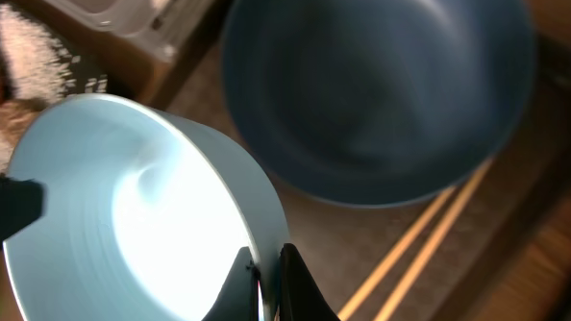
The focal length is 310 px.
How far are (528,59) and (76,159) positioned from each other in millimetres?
252

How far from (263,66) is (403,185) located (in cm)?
14.1

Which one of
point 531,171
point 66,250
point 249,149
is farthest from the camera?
point 531,171

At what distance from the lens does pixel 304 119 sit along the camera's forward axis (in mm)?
254

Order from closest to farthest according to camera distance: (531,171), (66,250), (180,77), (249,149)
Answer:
(66,250)
(249,149)
(531,171)
(180,77)

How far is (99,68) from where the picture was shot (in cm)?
28.4

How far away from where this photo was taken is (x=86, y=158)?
12.9 centimetres

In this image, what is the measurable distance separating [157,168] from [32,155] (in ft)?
0.151

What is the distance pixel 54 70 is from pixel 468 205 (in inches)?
15.09

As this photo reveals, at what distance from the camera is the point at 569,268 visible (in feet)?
0.749

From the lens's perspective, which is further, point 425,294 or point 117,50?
point 117,50

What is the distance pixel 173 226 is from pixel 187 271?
0.072 ft

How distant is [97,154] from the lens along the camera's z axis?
0.131 meters

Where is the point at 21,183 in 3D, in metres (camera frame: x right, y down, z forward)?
(-0.082, 0.007, 0.093)

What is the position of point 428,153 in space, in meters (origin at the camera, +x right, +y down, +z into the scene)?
(0.103, -0.005, 0.229)

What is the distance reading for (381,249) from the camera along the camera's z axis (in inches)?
9.60

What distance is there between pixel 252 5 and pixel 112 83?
15.1 cm

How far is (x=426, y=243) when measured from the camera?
0.237 meters

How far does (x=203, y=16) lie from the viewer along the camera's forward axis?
0.259m

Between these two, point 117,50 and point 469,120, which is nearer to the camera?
point 469,120

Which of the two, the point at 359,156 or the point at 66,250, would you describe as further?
the point at 359,156

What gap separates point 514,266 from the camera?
23.3 centimetres

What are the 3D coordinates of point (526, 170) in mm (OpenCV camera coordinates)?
(177, 7, 234)
